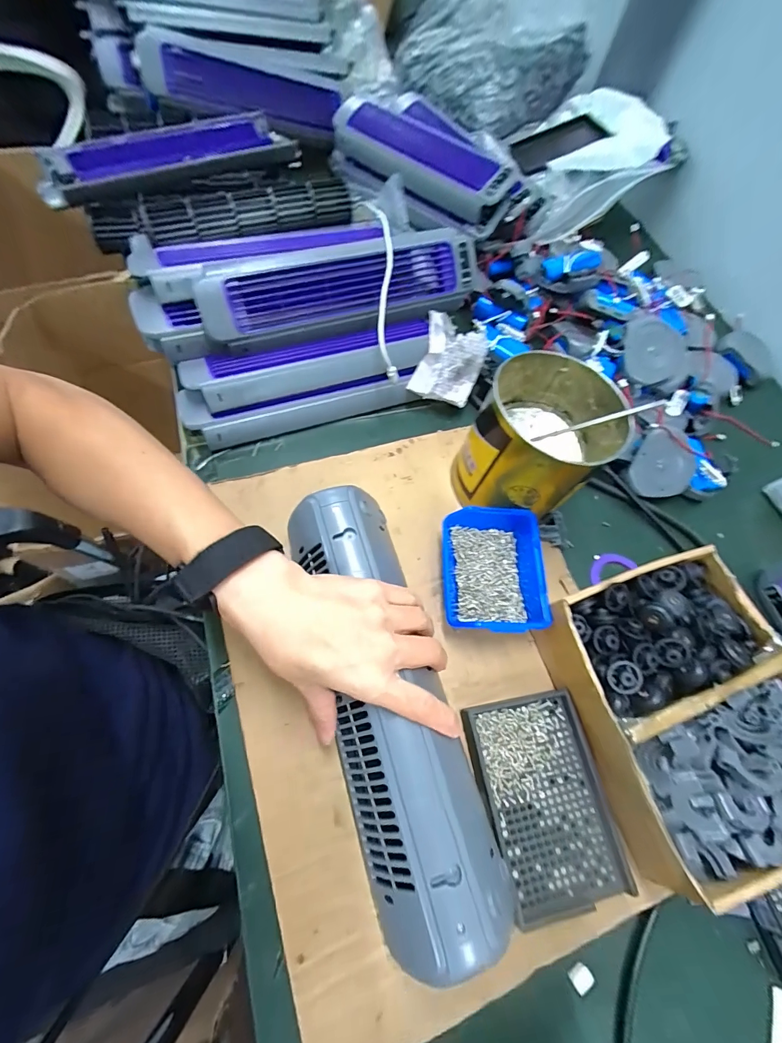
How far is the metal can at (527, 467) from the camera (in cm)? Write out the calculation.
Opposite edges: (571, 356), (496, 507)
Actual size: about 16.4 cm
Size in the image = sqrt((571 - 496)^2 + (507 - 356)^2) = 169 px
Focal length: about 400 px
Distance = focal length * actual size / size in the image = 400 * 16.4 / 169 = 38.8 cm
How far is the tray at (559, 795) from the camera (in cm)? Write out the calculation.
Opposite edges: (514, 699), (576, 915)
Actual size: about 17.3 cm
Size in the image = sqrt((576 - 514)^2 + (915 - 699)^2) = 225 px
Distance = focal length * actual size / size in the image = 400 * 17.3 / 225 = 30.8 cm
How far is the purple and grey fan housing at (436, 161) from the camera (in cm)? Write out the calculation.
Opposite edges: (336, 111), (502, 201)
Actual size: about 25.4 cm
Size in the image = sqrt((502 - 336)^2 + (201 - 111)^2) = 189 px
Distance = focal length * actual size / size in the image = 400 * 25.4 / 189 = 53.8 cm
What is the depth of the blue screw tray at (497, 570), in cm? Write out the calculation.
Opposite edges: (497, 508), (497, 633)
Actual size: about 11.4 cm
Size in the image = 633 - 508 = 125 px
Distance = focal length * actual size / size in the image = 400 * 11.4 / 125 = 36.5 cm
